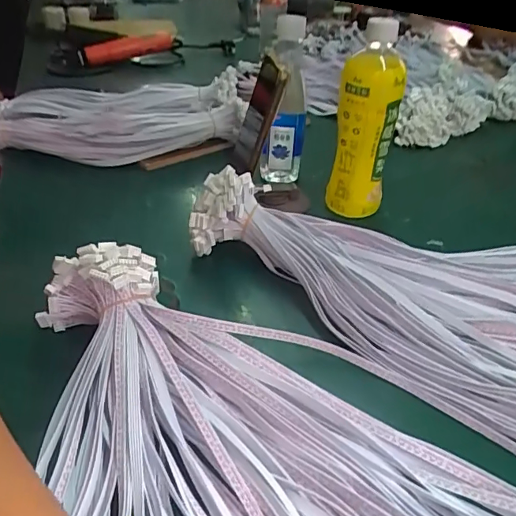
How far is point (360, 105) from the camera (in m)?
0.481
